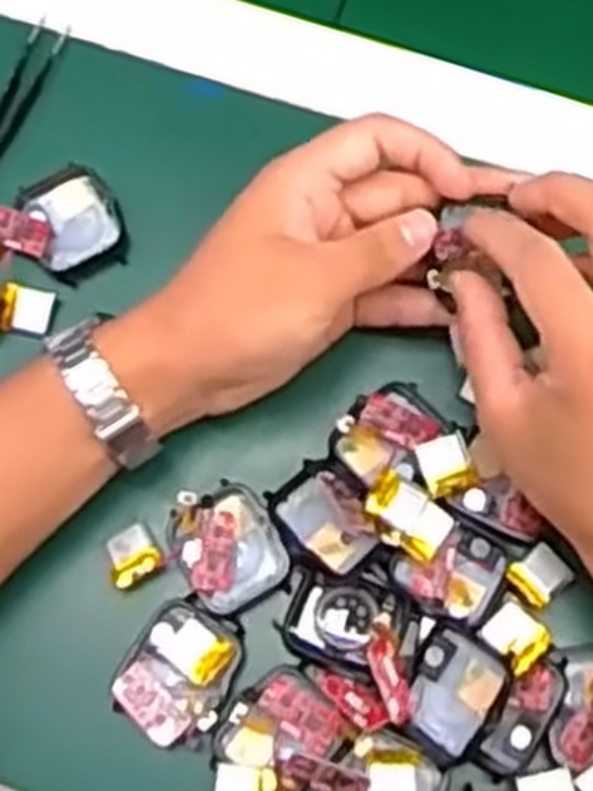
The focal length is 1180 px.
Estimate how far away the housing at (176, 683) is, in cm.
44.0
